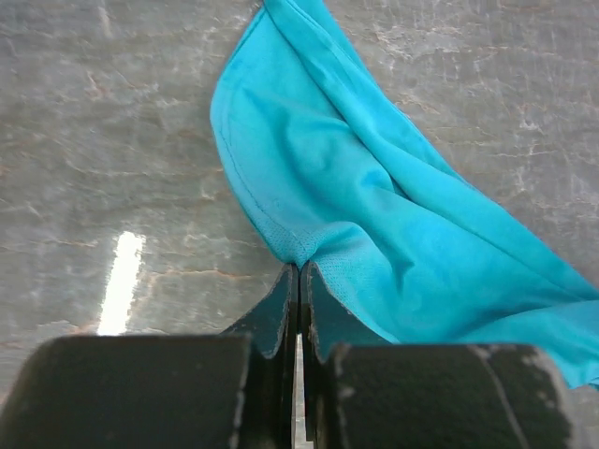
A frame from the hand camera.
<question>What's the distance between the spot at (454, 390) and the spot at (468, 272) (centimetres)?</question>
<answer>33.9 centimetres</answer>
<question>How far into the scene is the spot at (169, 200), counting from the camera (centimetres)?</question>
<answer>29.4 centimetres</answer>
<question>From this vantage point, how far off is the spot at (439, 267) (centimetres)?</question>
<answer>33.0 centimetres</answer>
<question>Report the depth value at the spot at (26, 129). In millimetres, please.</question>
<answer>268 millimetres</answer>
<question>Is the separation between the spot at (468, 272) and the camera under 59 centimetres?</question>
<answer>Yes</answer>
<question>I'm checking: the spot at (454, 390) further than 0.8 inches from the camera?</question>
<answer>Yes</answer>
